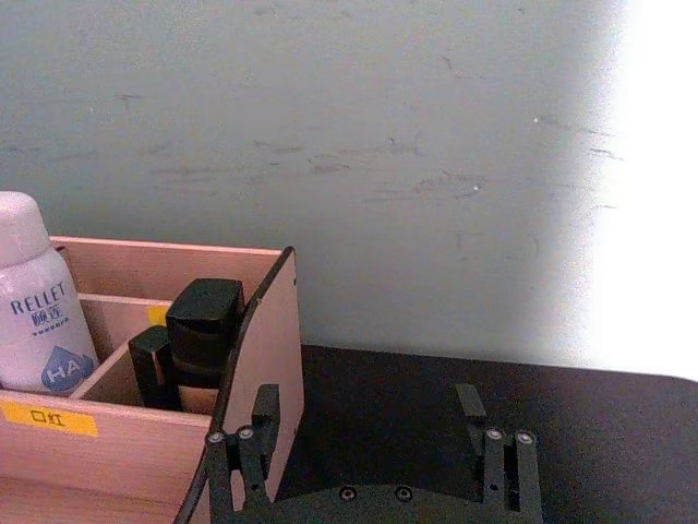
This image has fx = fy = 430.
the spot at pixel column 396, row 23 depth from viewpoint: 29 centimeters
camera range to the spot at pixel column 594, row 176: 32 centimeters
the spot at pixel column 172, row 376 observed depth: 22 centimeters
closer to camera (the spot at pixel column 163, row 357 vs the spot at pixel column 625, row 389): the spot at pixel column 163, row 357
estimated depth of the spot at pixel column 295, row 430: 31 centimeters
